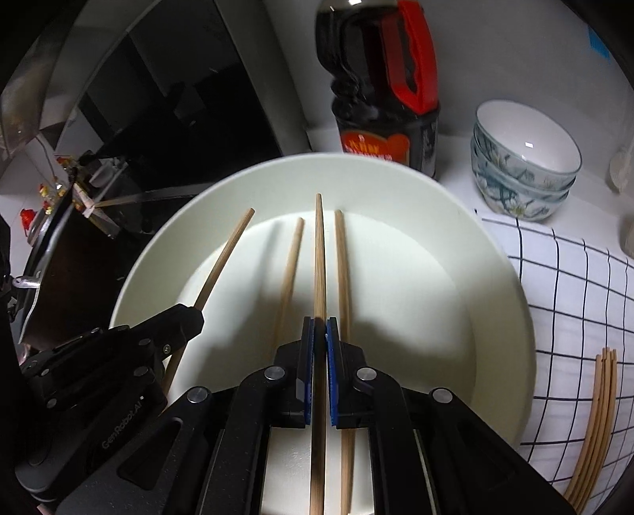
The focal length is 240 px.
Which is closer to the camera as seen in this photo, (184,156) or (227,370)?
(227,370)

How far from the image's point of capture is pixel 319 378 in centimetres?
10.6

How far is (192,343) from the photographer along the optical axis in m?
0.189

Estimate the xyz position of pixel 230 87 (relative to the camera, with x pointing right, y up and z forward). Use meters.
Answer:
(-0.090, 0.188, 0.187)

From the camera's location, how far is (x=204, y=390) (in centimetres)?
6.7

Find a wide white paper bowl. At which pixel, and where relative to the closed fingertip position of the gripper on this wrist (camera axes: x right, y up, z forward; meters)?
(503, 317), offset (0.100, 0.011, -0.026)

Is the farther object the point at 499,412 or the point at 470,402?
the point at 470,402

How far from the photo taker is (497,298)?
11.0cm

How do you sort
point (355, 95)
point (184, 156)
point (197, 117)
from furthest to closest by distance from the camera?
point (184, 156) > point (197, 117) > point (355, 95)

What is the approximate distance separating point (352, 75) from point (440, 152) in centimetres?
16.6

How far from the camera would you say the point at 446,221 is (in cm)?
14.2

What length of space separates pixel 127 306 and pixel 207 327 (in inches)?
3.11

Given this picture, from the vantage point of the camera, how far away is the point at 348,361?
0.296 ft

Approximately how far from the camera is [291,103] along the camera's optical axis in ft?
0.828

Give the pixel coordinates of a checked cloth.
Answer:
(575, 301)

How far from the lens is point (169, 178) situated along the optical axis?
0.364 meters

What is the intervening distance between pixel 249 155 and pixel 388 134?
17.7 centimetres

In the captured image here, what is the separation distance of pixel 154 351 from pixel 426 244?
0.190 metres

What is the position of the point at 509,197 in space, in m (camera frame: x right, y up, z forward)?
(0.169, 0.065, 0.160)
